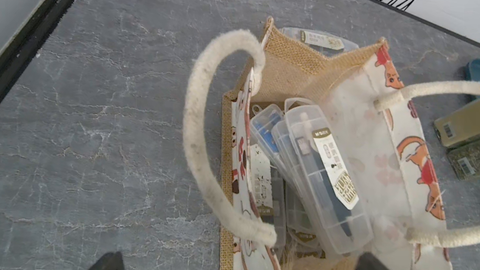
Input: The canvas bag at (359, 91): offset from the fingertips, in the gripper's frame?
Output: Right 125 mm, down 44 mm, forward 210 mm.
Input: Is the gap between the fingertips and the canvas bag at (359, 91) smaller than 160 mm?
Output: Nope.
